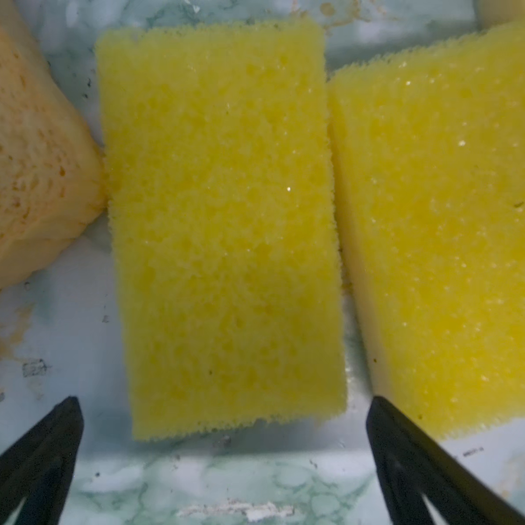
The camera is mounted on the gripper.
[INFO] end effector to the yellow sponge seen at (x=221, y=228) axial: 0.020 meters
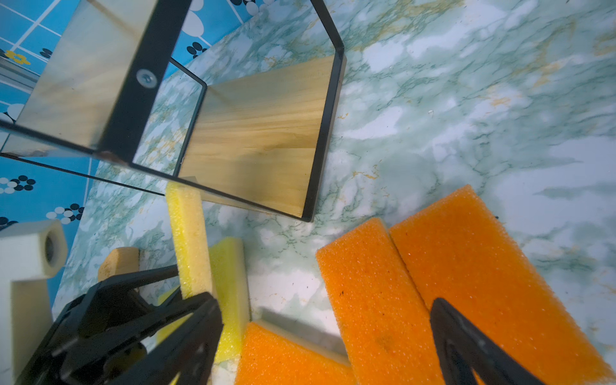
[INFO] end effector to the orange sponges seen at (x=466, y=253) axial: 0.050 meters
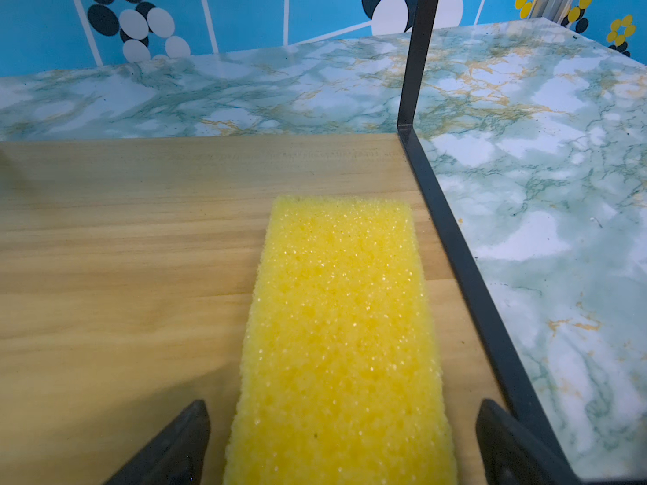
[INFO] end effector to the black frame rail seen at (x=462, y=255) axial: 0.073 meters
